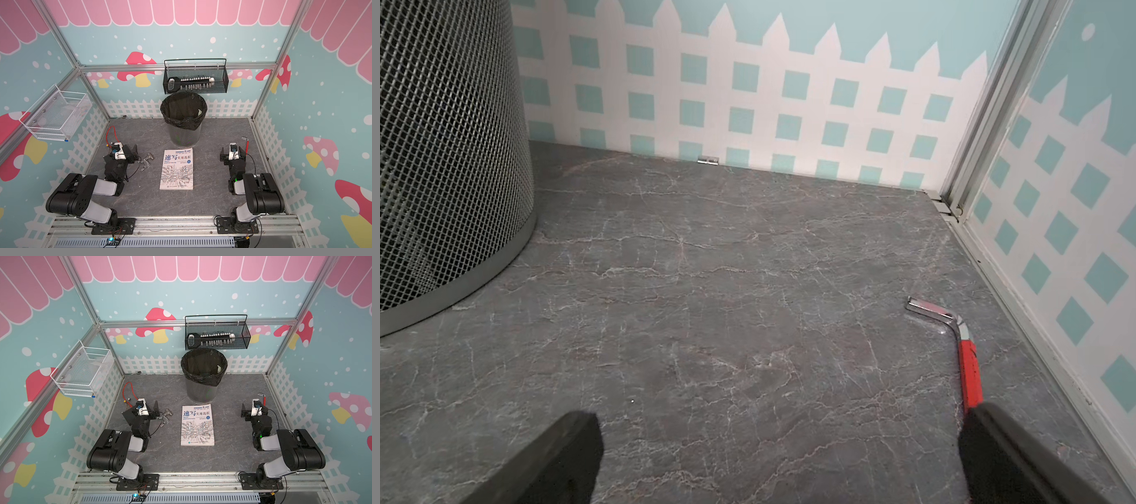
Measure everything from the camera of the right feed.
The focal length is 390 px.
Looking at the image, how far left or right of the fingertips is the hex key at x=964, y=350 (centimeters)? Use a full sentence.
=> In the left-right direction, the hex key at x=964, y=350 is displaced from the claw by 13.4 cm right.
Determine if the end effector, advanced 30 cm along its pointing direction, would still be short of the hex key at x=964, y=350.
=> no
